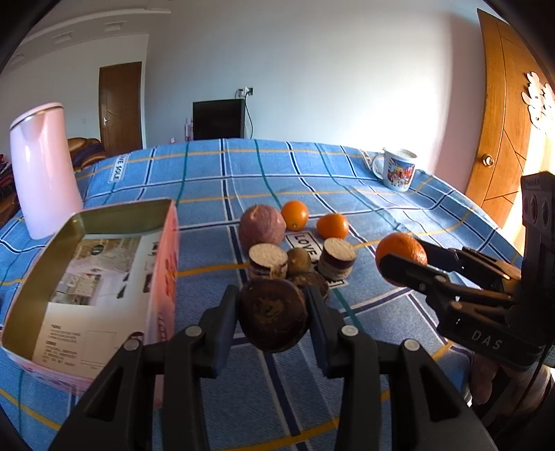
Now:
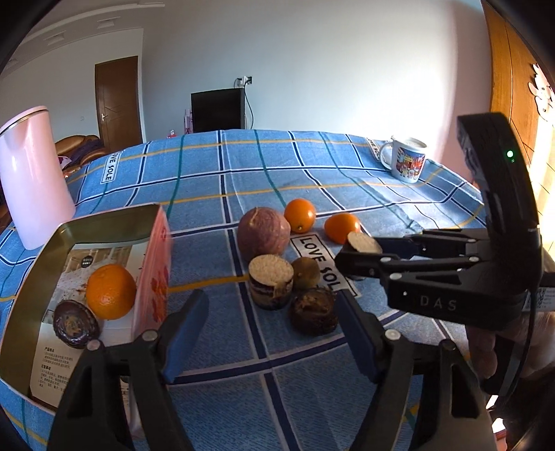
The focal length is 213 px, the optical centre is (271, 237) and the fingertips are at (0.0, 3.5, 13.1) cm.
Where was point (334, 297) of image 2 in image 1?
[322, 279]
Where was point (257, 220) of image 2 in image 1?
[257, 214]
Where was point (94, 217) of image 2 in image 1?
[108, 209]
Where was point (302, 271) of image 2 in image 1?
[295, 258]
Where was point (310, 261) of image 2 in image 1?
[302, 251]
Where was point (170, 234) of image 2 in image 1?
[178, 227]
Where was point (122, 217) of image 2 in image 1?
[133, 210]
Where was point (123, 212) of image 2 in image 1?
[135, 206]
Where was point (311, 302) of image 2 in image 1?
[303, 282]
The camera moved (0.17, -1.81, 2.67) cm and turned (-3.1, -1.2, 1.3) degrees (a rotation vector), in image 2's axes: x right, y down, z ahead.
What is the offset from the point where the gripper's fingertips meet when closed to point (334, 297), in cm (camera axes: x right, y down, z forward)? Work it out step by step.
In image 1: (322, 279)
Lens distortion: small
Without the rotation = (322, 279) rotated by (3.1, 1.2, -1.3) degrees = (327, 266)
Parallax in y = 266 − 297 = -31 px
Pixels from centre = 266 − 237 = 29 px
Depth = (focal length × move down − pixels from centre × move ahead) / parallax = (213 × (-1.81) − 29 × 2.67) / (-31) = (-385.53 − 77.43) / (-31) = -462.96 / (-31) = 14.9 cm
Right of the camera ≈ 4.7 cm
Down from the camera ≈ 4.5 cm
Offset = (right, down, depth) − fingertips = (4.7, 4.5, 14.9) − (0.0, 3.5, 13.1) = (4.7, 1.0, 1.8) cm
Between the fingers? maybe
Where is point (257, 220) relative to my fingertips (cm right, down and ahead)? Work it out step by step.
In image 1: (257, 214)
Lens distortion: small
Without the rotation = (257, 214) rotated by (3.1, 1.2, -1.3) degrees = (261, 203)
Parallax in y = 203 − 220 = -17 px
Pixels from centre = 203 − 237 = -34 px
Depth = (focal length × move down − pixels from centre × move ahead) / parallax = (213 × (-1.81) − (-34) × 2.67) / (-17) = (-385.53 − (-90.78)) / (-17) = -294.75 / (-17) = 17.3 cm
Right of the camera = (x − centre x) × depth / focal length = (257 − 271) × 17.3 / 213 = -1.1 cm
Down from the camera = (y − centre y) × depth / focal length = (220 − 237) × 17.3 / 213 = -1.4 cm
Offset = (right, down, depth) − fingertips = (-1.1, -1.4, 17.3) − (0.0, 3.5, 13.1) = (-1.1, -4.9, 4.2) cm
Between the fingers? no
